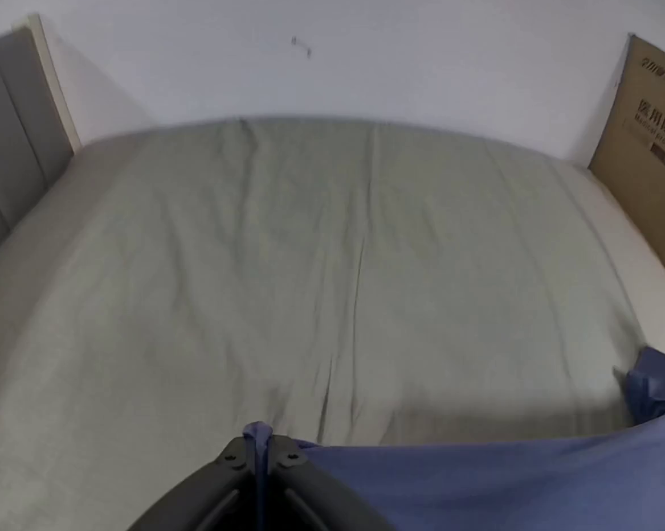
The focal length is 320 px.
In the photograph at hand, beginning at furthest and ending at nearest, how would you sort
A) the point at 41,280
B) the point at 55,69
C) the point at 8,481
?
the point at 55,69 → the point at 41,280 → the point at 8,481

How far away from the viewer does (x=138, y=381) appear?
247mm

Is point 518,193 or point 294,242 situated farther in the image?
point 518,193

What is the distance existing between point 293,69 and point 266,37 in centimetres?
9.2

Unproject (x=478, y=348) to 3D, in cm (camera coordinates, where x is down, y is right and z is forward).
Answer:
(8.1, 15.9, 32.1)

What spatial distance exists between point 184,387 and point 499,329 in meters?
0.34

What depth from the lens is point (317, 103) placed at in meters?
0.70

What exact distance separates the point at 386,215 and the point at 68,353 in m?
0.43

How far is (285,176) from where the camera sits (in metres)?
0.50

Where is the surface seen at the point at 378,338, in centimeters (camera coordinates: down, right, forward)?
(7.0, 4.6, 31.5)

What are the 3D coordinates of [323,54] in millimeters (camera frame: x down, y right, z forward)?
(-460, 5, 621)

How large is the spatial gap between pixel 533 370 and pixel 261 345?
11.63 inches

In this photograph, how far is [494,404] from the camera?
0.28 meters

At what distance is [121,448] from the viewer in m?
0.20

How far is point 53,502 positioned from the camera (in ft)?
0.49

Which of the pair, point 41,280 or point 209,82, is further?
point 209,82

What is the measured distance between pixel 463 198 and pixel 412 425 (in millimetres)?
392

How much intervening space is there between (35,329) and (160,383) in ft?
0.64

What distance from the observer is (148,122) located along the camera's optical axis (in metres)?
0.66

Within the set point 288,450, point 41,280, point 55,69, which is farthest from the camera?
point 55,69

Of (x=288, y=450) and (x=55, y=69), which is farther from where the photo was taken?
(x=55, y=69)

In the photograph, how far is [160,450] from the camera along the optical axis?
0.685 feet

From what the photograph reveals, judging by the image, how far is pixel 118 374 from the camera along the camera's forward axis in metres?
0.25
